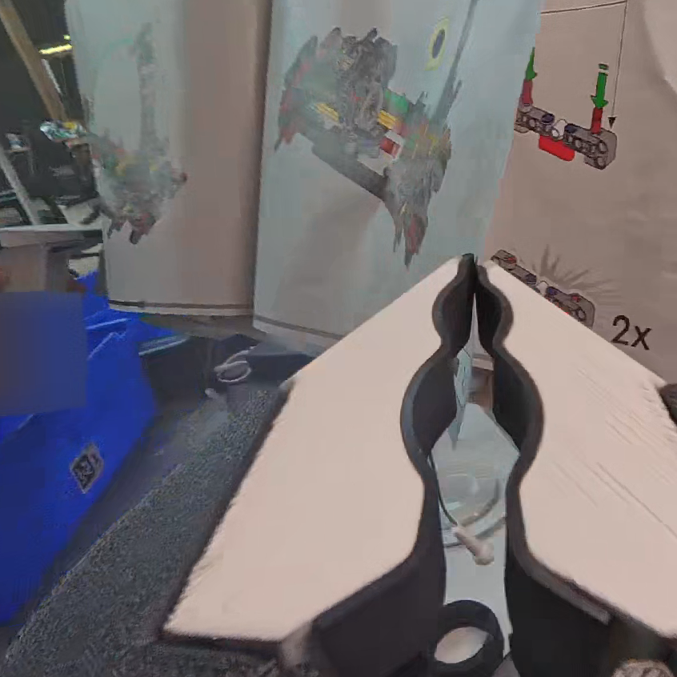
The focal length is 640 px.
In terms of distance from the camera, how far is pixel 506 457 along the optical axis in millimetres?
439

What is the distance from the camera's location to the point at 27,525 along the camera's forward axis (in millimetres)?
526

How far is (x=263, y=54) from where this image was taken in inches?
13.57

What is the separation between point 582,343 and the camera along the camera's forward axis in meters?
0.099

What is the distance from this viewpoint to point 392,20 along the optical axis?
0.830ft

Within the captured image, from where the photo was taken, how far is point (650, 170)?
0.603 feet

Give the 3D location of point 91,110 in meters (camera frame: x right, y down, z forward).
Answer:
(-0.138, -0.136, 0.424)

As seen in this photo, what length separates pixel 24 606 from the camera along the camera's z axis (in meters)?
0.511

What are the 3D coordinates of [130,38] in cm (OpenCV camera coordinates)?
(-10.6, -16.4, 38.3)

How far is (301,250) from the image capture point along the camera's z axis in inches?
12.23

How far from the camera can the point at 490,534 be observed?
0.387 meters
